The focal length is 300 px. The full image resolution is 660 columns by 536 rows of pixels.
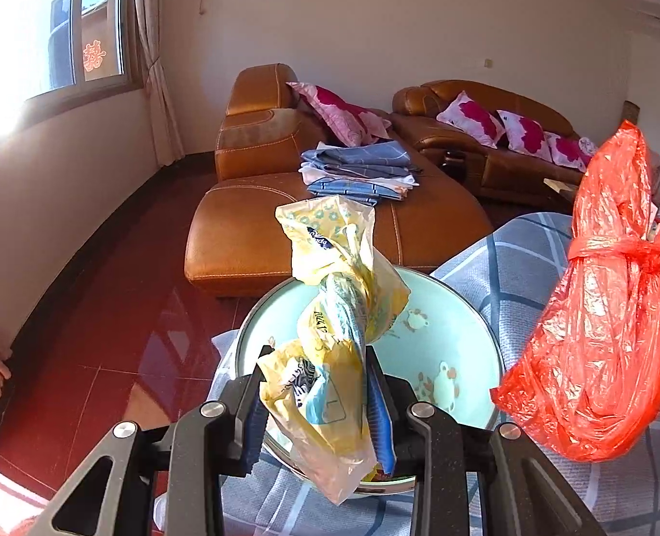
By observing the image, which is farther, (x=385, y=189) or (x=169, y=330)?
(x=169, y=330)

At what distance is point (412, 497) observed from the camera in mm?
281

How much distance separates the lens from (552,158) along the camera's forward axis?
6.198 feet

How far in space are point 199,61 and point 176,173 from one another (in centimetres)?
102.4

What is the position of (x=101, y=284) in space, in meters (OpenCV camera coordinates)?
(-1.129, 0.070, 1.158)

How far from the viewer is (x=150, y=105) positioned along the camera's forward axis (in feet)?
5.95

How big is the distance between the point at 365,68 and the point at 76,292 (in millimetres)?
2611

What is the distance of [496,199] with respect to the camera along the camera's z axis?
1.87 metres

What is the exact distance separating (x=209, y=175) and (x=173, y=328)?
64.56 inches

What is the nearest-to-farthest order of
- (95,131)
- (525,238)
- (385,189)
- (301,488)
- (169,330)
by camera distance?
1. (301,488)
2. (525,238)
3. (385,189)
4. (169,330)
5. (95,131)

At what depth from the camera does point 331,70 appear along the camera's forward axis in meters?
2.11

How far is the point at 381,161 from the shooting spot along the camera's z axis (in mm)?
1002

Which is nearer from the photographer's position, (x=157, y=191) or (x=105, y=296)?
(x=105, y=296)

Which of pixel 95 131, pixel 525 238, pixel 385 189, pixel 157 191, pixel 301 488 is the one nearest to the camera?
pixel 301 488

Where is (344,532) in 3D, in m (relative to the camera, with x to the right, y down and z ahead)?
(0.023, 0.326, 0.261)

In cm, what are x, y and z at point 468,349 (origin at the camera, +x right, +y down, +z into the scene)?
(13.3, 7.6, 25.6)

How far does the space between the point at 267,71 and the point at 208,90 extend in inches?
45.33

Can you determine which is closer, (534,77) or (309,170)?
(309,170)

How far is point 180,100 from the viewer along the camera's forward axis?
2065mm

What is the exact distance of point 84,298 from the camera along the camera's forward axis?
1064 mm

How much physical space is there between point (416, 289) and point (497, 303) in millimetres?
88

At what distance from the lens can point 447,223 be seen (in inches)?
34.29

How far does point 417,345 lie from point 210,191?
2.931ft
